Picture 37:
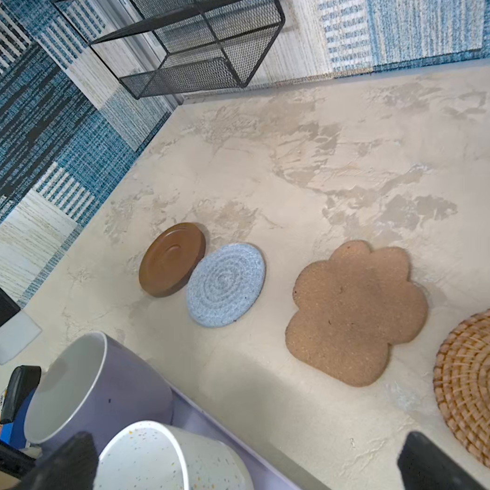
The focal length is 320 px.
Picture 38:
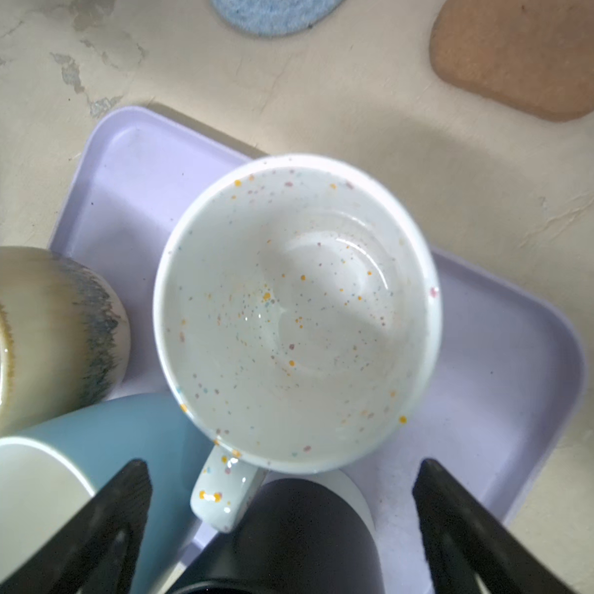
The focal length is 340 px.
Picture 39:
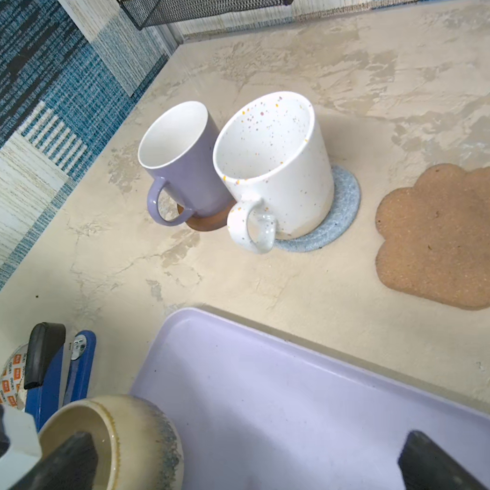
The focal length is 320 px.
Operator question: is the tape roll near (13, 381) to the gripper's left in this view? Yes
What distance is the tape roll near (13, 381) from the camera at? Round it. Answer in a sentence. I'd estimate 15in.
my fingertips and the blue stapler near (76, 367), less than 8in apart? No
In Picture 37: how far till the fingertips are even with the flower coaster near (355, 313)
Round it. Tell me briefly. Approx. 7in.
